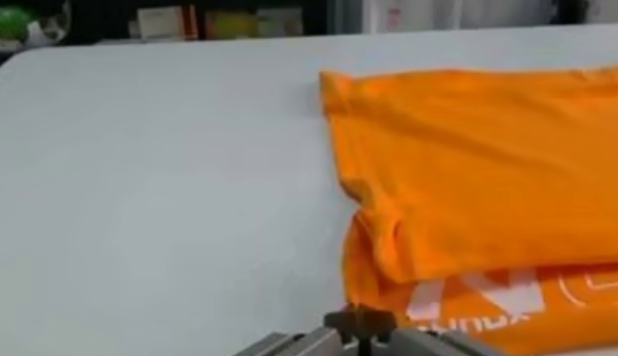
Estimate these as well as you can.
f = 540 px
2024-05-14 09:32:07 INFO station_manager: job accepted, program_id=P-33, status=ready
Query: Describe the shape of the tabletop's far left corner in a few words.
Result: Smoothly rounded
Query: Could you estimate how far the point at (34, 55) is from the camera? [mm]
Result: 579 mm.
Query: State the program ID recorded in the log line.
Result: The program ID in the log line is P-33.
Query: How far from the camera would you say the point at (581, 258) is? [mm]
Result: 253 mm.
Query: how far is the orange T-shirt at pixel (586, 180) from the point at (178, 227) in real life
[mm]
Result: 250 mm.
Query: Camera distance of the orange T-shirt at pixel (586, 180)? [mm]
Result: 328 mm.
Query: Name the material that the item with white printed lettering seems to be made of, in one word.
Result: Fabric
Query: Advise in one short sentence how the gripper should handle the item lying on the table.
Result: Pinch the cloth gently by an edge and lift it slowly so that it doesn't bunch up or snag.
